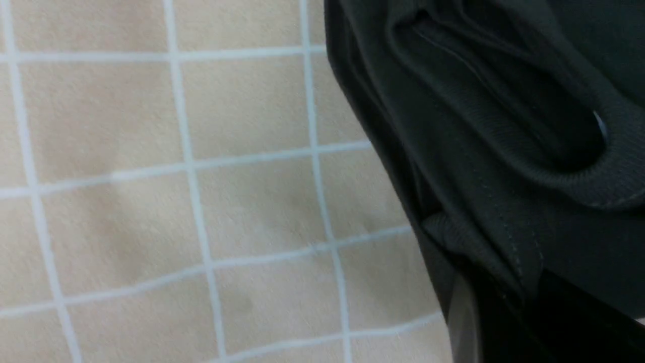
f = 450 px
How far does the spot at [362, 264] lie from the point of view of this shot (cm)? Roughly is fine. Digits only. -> 19
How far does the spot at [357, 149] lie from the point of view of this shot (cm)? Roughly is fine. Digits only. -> 18
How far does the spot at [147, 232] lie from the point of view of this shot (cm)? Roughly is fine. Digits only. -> 17
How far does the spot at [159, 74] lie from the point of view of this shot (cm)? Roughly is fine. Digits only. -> 16
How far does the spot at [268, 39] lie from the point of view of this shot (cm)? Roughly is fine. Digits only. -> 17
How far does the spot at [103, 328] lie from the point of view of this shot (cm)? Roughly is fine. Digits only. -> 16
